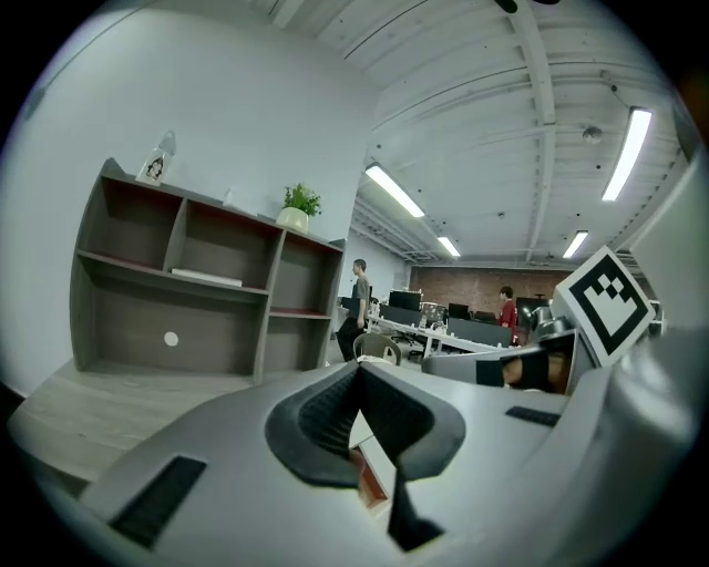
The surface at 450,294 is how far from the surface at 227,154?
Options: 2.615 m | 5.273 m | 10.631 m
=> 5.273 m
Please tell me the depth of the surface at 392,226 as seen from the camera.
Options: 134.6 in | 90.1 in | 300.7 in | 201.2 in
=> 134.6 in
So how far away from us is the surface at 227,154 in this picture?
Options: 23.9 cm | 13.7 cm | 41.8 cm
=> 41.8 cm
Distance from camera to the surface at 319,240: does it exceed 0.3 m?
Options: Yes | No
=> Yes
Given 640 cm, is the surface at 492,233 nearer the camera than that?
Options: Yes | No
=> Yes
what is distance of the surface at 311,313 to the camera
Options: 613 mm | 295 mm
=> 613 mm
